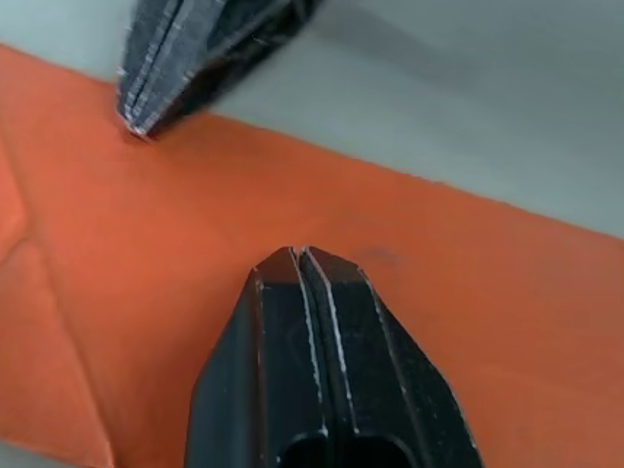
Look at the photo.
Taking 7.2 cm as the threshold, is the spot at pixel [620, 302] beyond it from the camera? Yes.
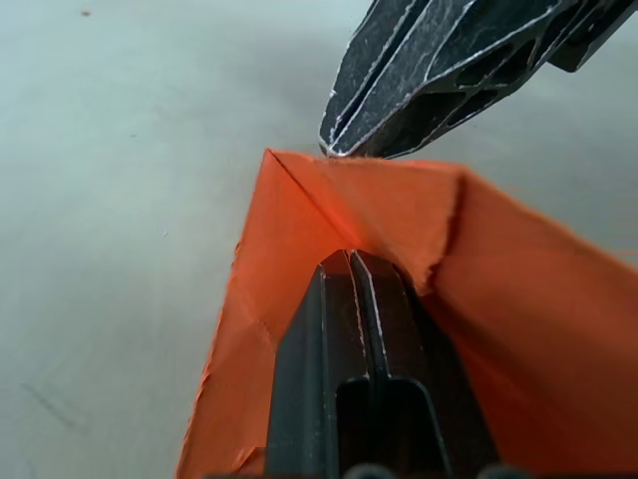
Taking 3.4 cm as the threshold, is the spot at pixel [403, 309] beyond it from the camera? Yes.
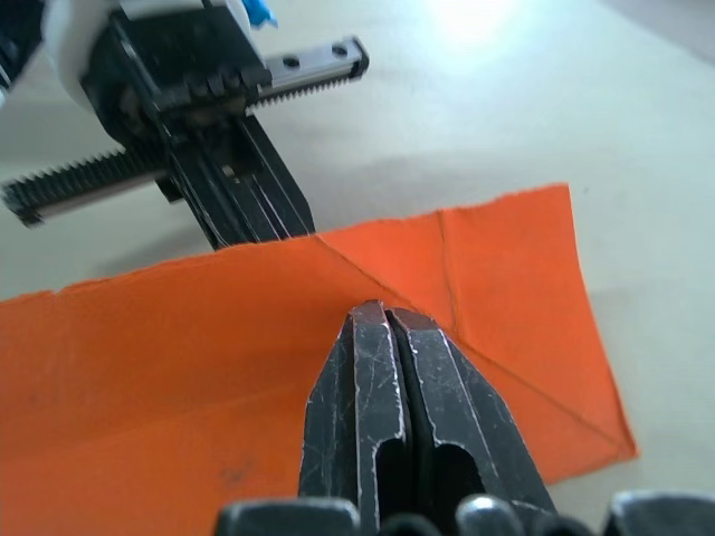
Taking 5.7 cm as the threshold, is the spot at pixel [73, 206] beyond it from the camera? Yes.
